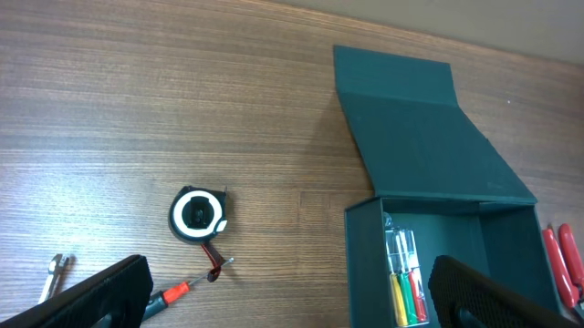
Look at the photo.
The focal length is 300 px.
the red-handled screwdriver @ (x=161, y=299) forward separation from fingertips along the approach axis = 0.120 m.
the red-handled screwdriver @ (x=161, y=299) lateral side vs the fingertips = Left.
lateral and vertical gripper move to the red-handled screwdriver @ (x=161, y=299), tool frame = 0.122 m left, 0.162 m down.
